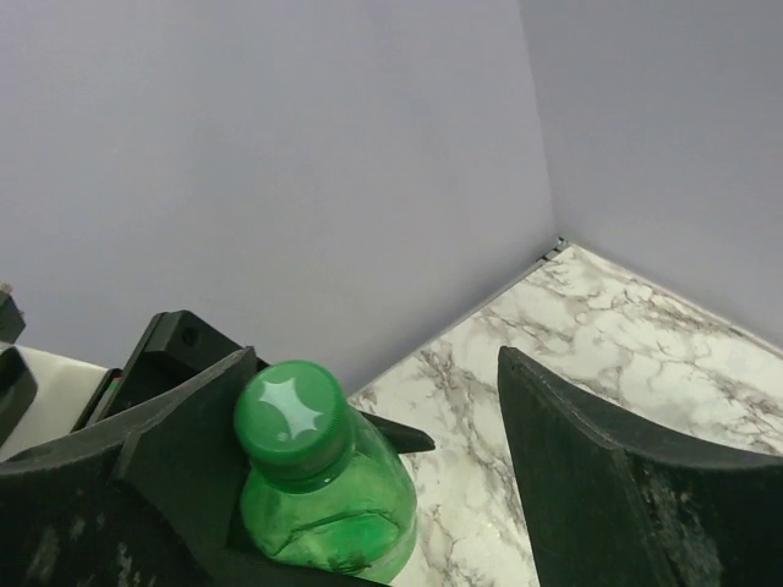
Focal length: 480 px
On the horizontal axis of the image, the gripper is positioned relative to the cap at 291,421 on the right.
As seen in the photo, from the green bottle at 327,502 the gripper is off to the right.
